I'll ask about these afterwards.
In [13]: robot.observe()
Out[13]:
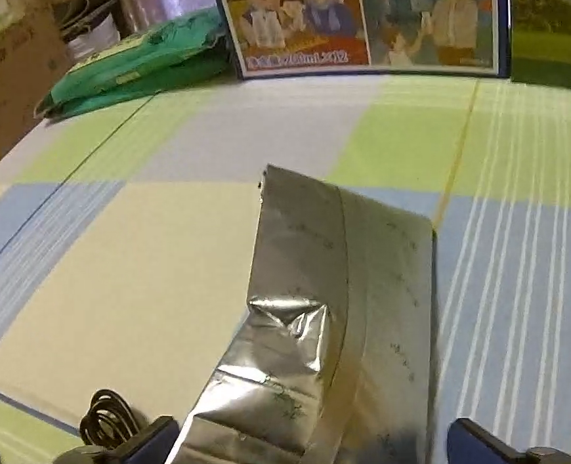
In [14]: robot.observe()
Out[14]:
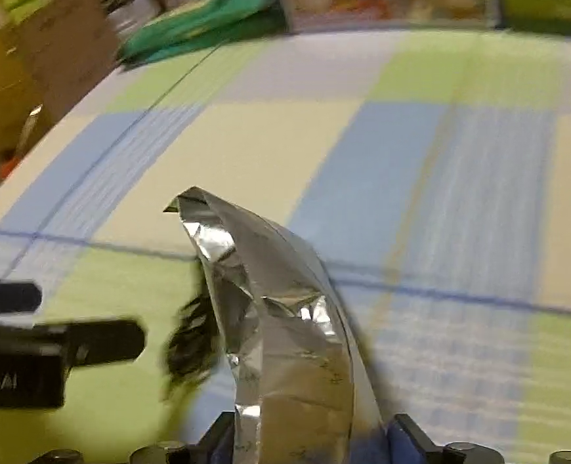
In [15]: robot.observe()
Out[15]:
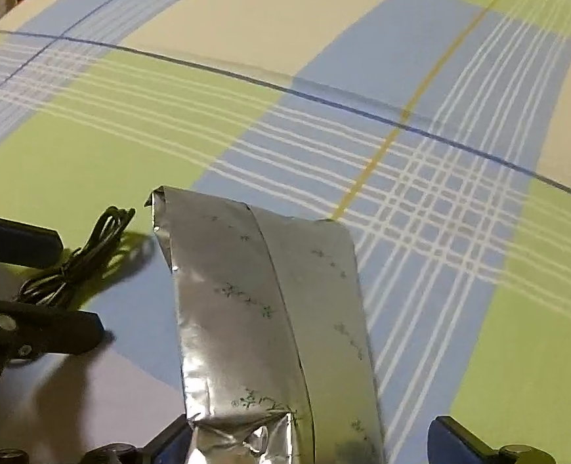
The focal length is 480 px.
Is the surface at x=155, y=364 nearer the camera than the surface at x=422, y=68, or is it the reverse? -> The surface at x=155, y=364.
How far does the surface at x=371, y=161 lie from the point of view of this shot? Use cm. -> 23.8cm.
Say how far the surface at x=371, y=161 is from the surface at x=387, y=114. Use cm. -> 3.9cm.
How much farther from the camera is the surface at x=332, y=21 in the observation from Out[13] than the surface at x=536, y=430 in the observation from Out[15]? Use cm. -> 20.8cm.
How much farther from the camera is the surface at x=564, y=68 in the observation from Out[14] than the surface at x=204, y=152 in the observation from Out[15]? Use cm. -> 10.1cm.
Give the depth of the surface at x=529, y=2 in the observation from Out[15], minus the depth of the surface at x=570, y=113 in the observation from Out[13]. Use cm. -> 6.2cm.
